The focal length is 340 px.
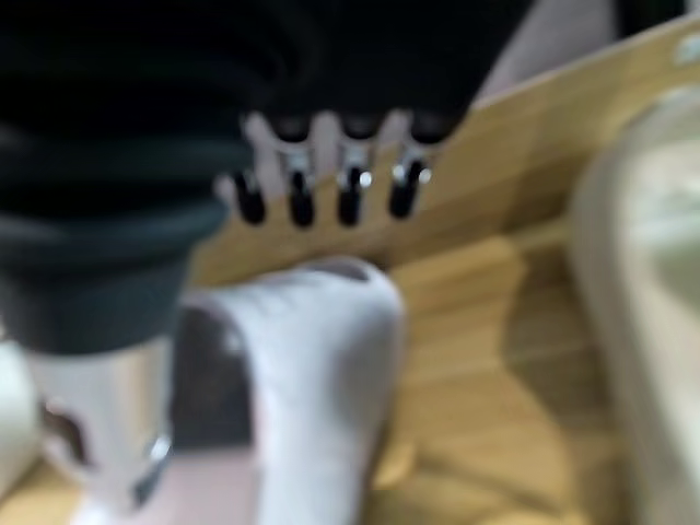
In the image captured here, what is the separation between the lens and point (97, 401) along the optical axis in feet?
0.242

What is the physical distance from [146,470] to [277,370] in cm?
5.5

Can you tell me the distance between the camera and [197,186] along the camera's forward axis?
59 mm

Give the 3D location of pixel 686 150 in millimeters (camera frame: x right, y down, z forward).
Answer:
(138, -50, 134)

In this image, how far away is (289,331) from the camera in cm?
15.1

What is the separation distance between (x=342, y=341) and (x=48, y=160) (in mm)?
131

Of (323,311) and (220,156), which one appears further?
(323,311)

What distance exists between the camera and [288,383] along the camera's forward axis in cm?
13.9

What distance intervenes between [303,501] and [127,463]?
0.070 meters

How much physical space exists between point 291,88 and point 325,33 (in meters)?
0.013

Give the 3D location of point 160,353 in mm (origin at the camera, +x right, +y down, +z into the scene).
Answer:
(-37, 16, 74)

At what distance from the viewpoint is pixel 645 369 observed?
0.112m

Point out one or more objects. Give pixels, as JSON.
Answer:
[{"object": "slipper", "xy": [296, 371]}]

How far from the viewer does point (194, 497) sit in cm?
15.1

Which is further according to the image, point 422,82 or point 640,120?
point 640,120

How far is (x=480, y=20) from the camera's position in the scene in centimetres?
6.7

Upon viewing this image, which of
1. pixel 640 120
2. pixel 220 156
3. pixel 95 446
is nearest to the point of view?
pixel 220 156

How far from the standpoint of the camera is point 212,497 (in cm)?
15.1
